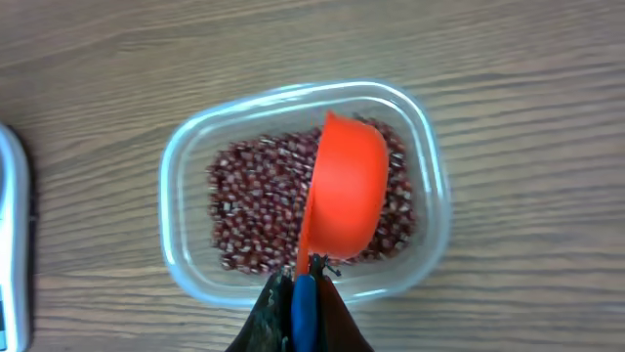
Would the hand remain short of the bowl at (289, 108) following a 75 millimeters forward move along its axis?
Yes
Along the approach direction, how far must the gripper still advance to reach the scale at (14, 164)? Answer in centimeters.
18.4 centimeters
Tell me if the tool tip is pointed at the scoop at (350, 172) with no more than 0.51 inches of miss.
No
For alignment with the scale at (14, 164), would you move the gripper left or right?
Left
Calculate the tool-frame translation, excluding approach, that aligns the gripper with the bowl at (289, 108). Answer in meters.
Left: 0.012 meters and up: 0.030 meters
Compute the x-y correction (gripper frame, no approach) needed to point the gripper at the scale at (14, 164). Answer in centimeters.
Left: 26.4 centimeters and down: 3.7 centimeters
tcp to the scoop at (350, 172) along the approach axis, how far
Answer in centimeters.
3.2 centimeters
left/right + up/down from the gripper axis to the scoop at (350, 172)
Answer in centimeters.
Right: 1.4 centimeters and up: 2.4 centimeters
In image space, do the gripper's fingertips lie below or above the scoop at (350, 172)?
Below
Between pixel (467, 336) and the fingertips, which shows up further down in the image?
Pixel (467, 336)
